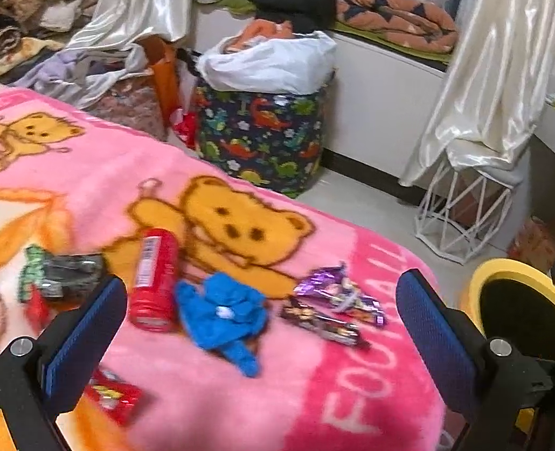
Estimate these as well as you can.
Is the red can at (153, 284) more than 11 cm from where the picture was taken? yes
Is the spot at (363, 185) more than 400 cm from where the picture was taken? no
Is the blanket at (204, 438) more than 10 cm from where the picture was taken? yes
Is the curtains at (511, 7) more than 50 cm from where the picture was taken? yes
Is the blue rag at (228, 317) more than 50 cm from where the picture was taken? no
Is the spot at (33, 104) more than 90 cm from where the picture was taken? no
